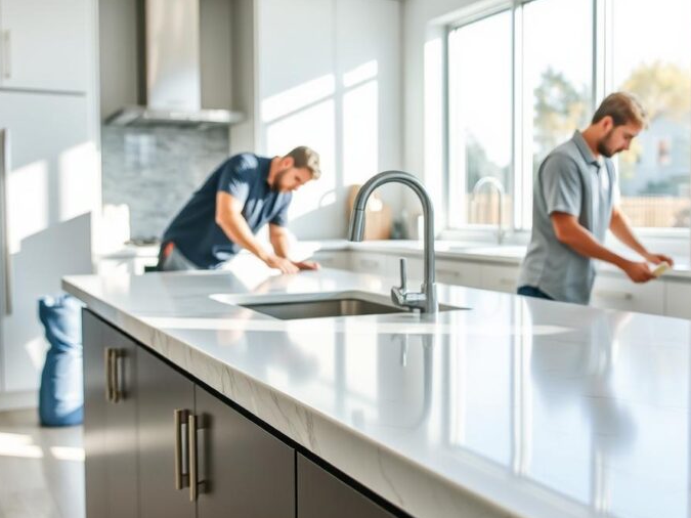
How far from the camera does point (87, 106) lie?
463 cm

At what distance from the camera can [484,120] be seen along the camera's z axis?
5.45m

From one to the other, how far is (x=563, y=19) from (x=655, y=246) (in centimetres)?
148

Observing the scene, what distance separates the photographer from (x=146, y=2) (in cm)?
525

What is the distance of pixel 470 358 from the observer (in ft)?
3.99

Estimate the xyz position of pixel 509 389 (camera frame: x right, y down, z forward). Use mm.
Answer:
(197, 157, 1004)

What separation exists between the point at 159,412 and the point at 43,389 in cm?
277

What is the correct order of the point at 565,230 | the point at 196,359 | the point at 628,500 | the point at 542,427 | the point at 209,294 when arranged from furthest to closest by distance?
the point at 565,230
the point at 209,294
the point at 196,359
the point at 542,427
the point at 628,500

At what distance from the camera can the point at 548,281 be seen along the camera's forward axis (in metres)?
3.00

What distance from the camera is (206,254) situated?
3703 millimetres

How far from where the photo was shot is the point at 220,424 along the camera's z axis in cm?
131

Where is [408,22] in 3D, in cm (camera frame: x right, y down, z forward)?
(44, -164, 583)

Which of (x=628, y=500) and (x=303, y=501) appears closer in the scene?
(x=628, y=500)

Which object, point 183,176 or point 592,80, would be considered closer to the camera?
point 592,80

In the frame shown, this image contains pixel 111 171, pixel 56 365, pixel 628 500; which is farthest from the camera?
pixel 111 171

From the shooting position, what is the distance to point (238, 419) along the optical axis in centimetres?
124

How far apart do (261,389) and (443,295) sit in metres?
1.11

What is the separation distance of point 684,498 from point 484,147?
4974 mm

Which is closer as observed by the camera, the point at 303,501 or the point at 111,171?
the point at 303,501

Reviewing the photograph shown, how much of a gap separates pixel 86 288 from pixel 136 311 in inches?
24.0

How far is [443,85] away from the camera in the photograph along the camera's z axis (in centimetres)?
574

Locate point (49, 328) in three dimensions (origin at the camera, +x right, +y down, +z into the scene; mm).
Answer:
(-1432, 336, 4206)

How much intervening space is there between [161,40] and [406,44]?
5.49 feet
